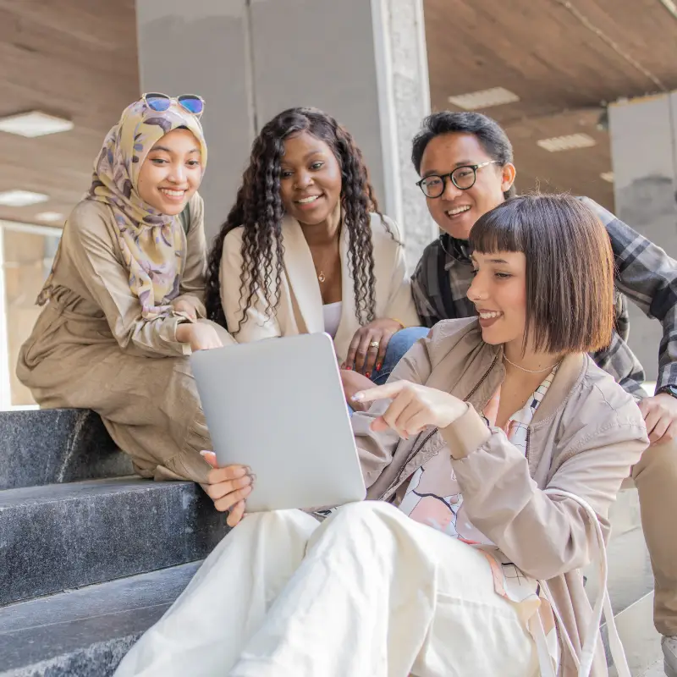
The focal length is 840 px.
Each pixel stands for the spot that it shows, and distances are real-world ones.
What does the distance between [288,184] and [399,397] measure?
1.41 meters

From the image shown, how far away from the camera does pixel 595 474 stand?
141 cm

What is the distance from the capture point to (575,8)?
20.7ft

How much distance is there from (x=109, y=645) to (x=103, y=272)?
1.20m

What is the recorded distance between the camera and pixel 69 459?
247 cm

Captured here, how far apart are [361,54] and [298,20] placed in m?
0.38

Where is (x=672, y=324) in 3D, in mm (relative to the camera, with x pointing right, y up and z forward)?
(826, 35, 2082)

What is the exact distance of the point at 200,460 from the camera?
2289mm

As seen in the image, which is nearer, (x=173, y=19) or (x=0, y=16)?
(x=173, y=19)

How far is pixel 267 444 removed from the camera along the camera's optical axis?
4.48ft

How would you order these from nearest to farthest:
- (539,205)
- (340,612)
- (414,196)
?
(340,612) < (539,205) < (414,196)

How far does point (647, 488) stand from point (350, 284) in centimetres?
111

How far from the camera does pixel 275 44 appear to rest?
13.0 ft

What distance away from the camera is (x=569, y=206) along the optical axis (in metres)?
1.57

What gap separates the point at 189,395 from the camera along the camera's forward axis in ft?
7.72

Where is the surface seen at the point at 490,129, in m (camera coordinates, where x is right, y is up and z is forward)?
(0.44, 0.61, 2.46)

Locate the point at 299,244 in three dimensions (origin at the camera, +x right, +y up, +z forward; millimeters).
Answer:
(-121, 297, 2648)

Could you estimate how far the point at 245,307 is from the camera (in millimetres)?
2502

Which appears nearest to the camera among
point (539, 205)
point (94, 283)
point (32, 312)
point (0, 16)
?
point (539, 205)

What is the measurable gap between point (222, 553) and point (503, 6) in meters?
5.74

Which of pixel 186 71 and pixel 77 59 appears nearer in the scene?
pixel 186 71

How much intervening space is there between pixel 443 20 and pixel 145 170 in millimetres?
4476

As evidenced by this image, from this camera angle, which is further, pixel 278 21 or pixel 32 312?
pixel 32 312
